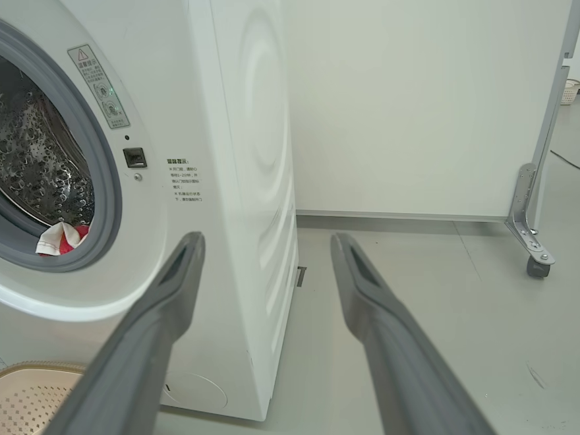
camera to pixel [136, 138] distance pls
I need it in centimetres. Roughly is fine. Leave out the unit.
31
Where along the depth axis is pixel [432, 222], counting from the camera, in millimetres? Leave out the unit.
1076
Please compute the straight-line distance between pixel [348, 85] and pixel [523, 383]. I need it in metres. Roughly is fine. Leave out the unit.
0.71
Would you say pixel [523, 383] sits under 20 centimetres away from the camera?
No
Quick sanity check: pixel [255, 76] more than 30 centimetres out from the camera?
Yes
